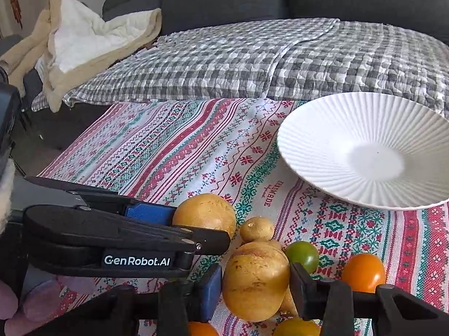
Q: Seen from the camera, does the orange tomato located at column 363, row 272 appear closer or farther than the white ribbed plate located at column 369, row 149?
A: closer
Q: To get the white ribbed plate located at column 369, row 149 onto the tan round fruit located at column 256, row 278, is the required image direction down or up?
A: down
Q: In terms of distance from the camera, is the tan round fruit located at column 256, row 278 closer or farther than the white ribbed plate located at column 369, row 149?
A: closer
